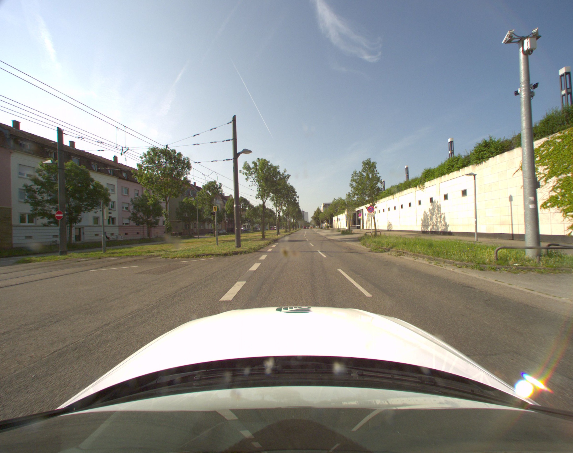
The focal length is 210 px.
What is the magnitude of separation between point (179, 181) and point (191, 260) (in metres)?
20.0

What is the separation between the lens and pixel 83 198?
23.4 metres

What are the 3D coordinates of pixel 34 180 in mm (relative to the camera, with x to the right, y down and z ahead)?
(-34795, -6027, 29140)

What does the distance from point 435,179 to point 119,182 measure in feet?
173

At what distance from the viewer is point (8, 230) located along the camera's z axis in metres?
26.4

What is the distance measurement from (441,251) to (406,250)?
2034mm

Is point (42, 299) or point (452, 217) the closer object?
point (42, 299)

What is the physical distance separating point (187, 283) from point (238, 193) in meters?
8.12

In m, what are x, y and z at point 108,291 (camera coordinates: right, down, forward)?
(-4.61, 1.65, 5.42)

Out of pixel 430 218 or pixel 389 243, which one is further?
pixel 430 218

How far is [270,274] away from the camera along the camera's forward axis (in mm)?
7234

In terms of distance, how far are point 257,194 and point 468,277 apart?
1790 cm

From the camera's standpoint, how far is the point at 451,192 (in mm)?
19923

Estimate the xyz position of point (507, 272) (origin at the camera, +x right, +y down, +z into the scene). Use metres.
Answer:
(6.52, 1.40, 6.44)

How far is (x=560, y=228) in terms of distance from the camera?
11.4 meters

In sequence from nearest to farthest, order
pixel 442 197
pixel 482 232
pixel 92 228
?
pixel 482 232 → pixel 442 197 → pixel 92 228

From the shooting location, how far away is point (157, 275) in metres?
7.22

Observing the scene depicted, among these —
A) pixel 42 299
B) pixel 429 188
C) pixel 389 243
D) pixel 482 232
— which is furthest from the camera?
pixel 429 188

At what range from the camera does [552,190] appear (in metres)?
11.7

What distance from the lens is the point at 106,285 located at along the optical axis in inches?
238

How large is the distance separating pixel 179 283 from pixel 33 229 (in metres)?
38.5

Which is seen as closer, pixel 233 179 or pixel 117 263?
pixel 117 263

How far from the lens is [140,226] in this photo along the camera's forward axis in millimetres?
47173
